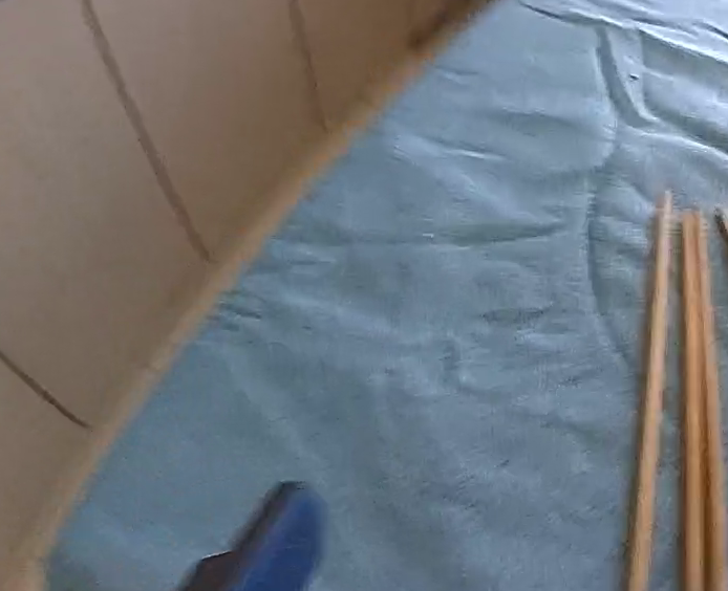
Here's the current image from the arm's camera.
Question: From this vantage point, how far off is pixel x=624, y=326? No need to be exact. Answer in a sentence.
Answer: From the lens, pixel x=624, y=326 is about 289 millimeters away.

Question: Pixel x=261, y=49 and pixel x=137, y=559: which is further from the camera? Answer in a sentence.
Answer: Comparing how far pixel x=261, y=49 and pixel x=137, y=559 are from the camera, the farther is pixel x=261, y=49.

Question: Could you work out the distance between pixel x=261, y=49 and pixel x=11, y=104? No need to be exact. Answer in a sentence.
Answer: In the real scene, pixel x=261, y=49 and pixel x=11, y=104 are separated by 510 millimeters, point to point.

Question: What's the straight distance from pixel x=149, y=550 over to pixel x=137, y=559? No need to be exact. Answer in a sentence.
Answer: distance from pixel x=149, y=550 to pixel x=137, y=559 is roughly 7 millimeters

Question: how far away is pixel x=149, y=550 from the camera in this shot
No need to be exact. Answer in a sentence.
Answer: Seen from the camera, pixel x=149, y=550 lies at a depth of 265 millimeters.

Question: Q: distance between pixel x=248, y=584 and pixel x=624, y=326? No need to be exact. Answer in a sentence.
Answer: As the crow flies, pixel x=248, y=584 to pixel x=624, y=326 is 245 millimeters.

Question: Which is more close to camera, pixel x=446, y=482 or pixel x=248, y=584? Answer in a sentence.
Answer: Comparing pixel x=446, y=482 with pixel x=248, y=584, the nearer to the camera is pixel x=248, y=584.

